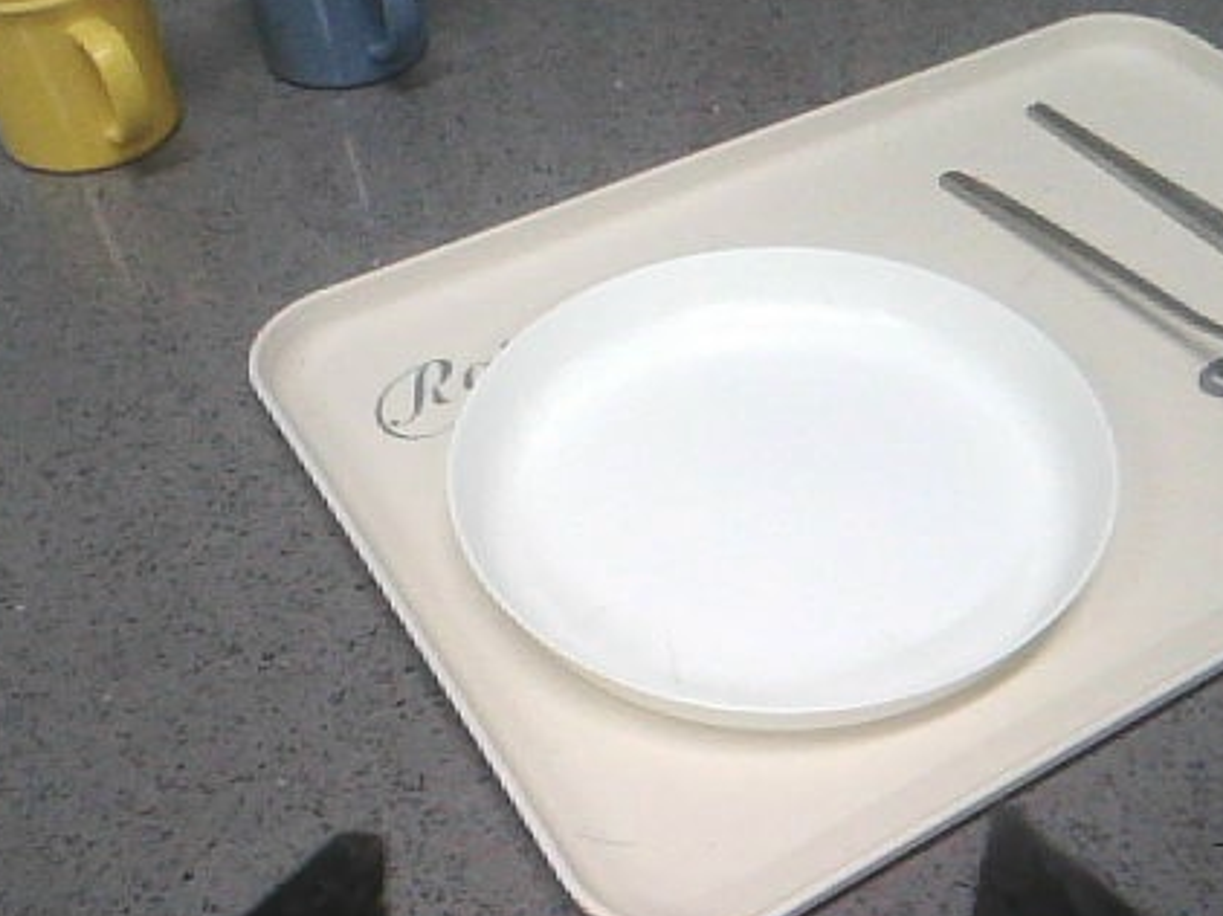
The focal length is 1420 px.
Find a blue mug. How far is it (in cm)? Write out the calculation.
Pixel: (328, 30)
Opposite edges: (259, 33), (427, 33)
Apparent size = 427 - 259 = 168 px
Physical size: about 6.5 cm
Distance = focal length * physical size / apparent size = 1420 * 6.5 / 168 = 54.9 cm
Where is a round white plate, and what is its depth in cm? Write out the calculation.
Pixel: (786, 488)
Opposite edges: (450, 488), (1114, 488)
Apparent size = 1114 - 450 = 664 px
Physical size: about 18.0 cm
Distance = focal length * physical size / apparent size = 1420 * 18.0 / 664 = 38.5 cm
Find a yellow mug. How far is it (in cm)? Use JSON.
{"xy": [65, 53], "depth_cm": 48.7}
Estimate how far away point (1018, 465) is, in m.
0.406
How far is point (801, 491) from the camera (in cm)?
40.3
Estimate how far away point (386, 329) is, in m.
0.458
